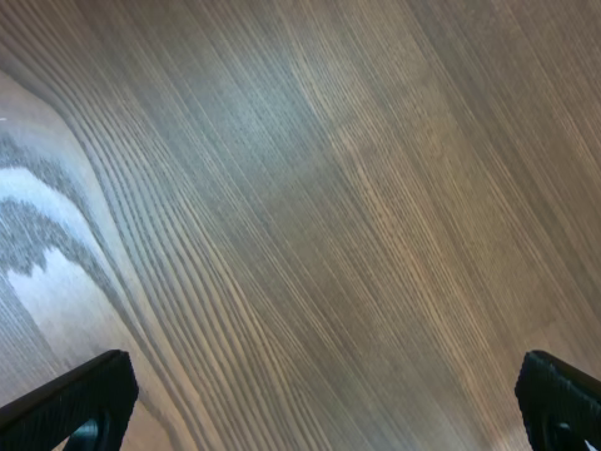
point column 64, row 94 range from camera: 0.318 m
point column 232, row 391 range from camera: 0.331 m
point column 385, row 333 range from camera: 0.331 m
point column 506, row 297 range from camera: 0.332 m
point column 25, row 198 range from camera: 0.321 m
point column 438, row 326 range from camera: 0.332 m
